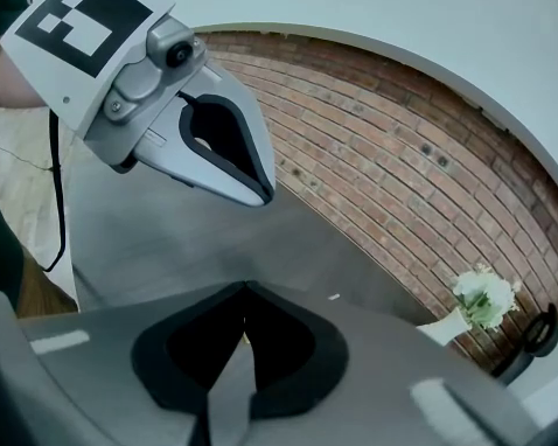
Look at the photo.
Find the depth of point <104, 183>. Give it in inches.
Approx. 13 in.
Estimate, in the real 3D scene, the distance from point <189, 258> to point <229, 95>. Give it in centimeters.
Approx. 32 cm.
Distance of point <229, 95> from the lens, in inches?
Approx. 4 in.
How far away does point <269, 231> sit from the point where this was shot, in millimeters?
Approx. 534 mm.
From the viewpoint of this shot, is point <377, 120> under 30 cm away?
No.
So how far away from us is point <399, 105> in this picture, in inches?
Approx. 20 in.
